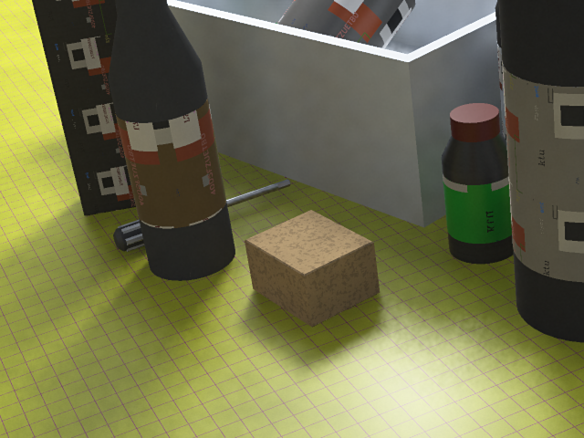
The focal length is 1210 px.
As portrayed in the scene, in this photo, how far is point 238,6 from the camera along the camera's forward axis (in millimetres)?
1141

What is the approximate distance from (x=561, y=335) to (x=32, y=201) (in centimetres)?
44.8

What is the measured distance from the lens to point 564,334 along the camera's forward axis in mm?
684

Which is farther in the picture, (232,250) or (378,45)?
(378,45)

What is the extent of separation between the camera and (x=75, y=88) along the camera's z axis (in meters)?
0.863

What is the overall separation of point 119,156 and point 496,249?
292 millimetres

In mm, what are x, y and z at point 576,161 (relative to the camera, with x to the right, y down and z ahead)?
(147, -30, 629)

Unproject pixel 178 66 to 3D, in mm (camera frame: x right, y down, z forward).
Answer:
(-70, -94, 743)

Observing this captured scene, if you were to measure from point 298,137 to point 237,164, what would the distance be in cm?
8.3

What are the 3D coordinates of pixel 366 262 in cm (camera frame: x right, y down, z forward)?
(4.5, 2.7, 74.1)

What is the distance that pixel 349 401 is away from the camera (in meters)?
0.662

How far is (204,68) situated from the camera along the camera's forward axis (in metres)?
0.944

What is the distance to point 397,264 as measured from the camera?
78.5cm

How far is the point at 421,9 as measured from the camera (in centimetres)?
109.9

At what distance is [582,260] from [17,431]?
0.327m

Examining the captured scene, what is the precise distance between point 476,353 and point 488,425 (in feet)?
0.215

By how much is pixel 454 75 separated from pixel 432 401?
24.6cm

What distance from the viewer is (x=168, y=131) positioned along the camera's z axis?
2.471ft

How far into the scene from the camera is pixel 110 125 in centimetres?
87.8
